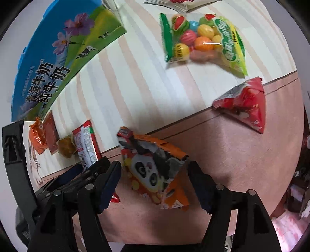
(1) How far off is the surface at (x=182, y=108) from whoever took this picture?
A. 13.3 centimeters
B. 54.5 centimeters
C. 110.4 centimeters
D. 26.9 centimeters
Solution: A
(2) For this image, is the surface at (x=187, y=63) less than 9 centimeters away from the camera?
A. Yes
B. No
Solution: B
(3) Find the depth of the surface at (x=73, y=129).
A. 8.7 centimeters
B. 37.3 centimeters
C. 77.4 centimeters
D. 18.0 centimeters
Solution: D
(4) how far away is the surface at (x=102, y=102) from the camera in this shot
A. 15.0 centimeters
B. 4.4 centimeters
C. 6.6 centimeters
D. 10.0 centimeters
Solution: A
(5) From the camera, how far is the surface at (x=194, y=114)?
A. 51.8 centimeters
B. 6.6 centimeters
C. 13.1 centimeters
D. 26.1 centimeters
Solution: C
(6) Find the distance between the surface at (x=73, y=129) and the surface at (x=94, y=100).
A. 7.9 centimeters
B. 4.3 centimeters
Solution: A
